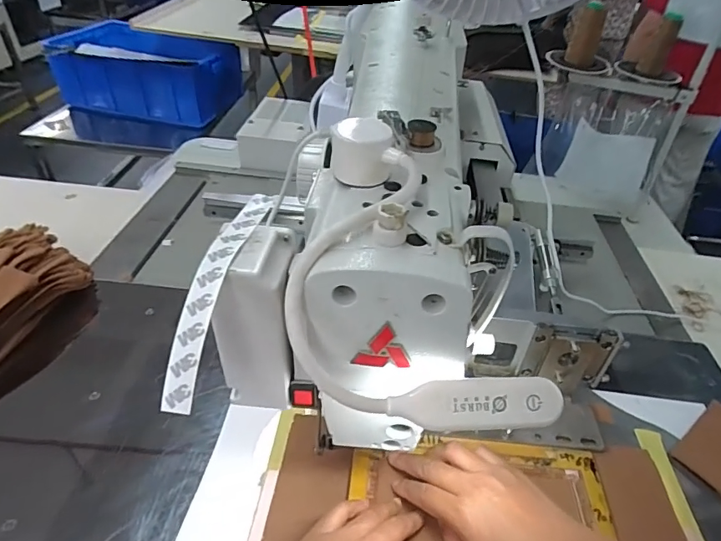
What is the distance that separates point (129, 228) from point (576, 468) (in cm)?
67.0

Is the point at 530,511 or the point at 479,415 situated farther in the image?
the point at 530,511

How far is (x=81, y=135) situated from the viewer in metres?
1.671

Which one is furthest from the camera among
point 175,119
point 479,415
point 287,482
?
point 175,119

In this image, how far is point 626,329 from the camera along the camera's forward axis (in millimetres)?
591

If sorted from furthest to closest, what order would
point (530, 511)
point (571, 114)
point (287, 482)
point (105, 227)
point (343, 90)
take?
1. point (571, 114)
2. point (105, 227)
3. point (343, 90)
4. point (287, 482)
5. point (530, 511)

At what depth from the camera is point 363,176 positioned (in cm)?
31.2

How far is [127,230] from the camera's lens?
0.722m

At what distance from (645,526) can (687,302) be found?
387mm

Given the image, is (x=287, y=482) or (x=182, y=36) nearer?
(x=287, y=482)

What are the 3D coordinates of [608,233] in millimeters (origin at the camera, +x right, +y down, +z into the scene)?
(464, -68, 832)

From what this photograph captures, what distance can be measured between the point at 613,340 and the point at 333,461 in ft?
0.946

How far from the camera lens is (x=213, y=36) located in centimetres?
154.8

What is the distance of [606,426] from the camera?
467 millimetres

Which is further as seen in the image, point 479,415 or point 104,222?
point 104,222

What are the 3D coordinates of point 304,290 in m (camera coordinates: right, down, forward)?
(-0.030, 0.011, 0.260)

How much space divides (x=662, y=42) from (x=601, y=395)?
0.711 meters

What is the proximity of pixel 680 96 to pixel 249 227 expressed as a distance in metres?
0.967

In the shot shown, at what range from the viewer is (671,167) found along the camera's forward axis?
1894 millimetres

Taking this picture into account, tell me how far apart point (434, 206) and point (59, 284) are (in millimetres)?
461

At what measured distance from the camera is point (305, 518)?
403 mm

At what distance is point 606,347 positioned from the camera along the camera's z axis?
1.418 ft

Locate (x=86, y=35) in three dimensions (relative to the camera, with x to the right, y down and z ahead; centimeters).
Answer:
(-97.2, -84.1, 175.2)
